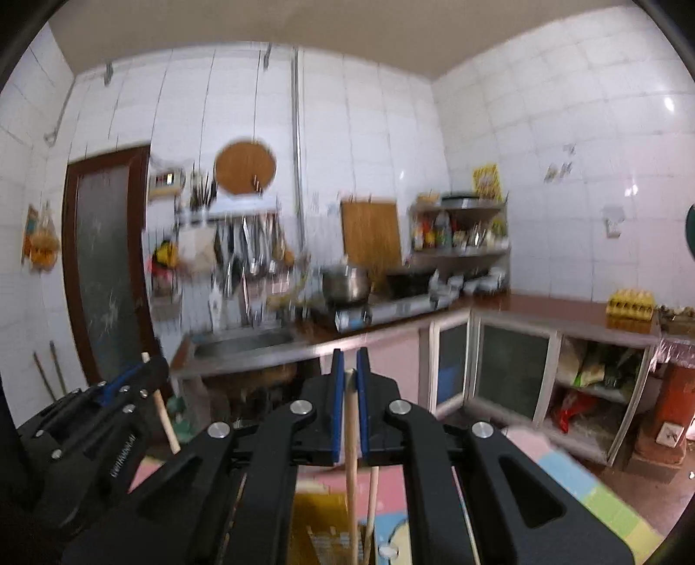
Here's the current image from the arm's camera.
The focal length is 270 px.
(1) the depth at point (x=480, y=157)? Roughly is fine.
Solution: about 177 centimeters
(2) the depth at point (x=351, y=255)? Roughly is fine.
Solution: about 169 centimeters
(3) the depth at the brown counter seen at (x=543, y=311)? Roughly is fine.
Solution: about 114 centimeters
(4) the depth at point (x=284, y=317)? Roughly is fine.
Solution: about 146 centimeters
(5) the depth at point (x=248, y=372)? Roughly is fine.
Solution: about 98 centimeters
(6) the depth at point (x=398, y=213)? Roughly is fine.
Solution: about 187 centimeters
